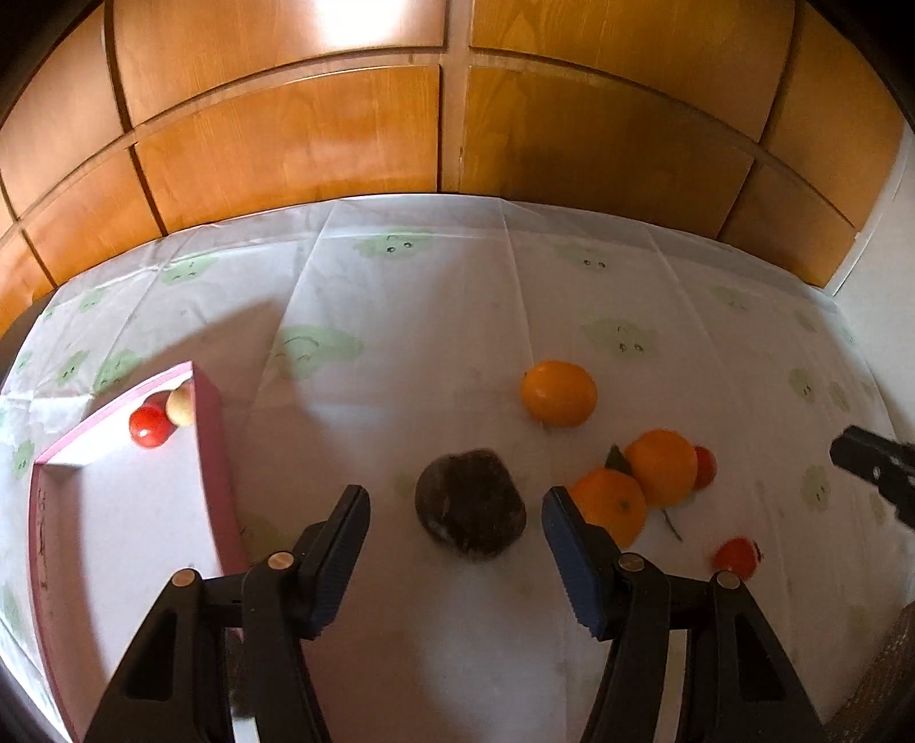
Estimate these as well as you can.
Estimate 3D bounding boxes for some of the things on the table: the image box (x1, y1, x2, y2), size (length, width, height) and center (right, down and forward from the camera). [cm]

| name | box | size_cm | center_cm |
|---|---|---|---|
| dark brown round object | [415, 449, 526, 560] | [4.2, 4.0, 3.0] | [0.5, 5.7, 13.5] |

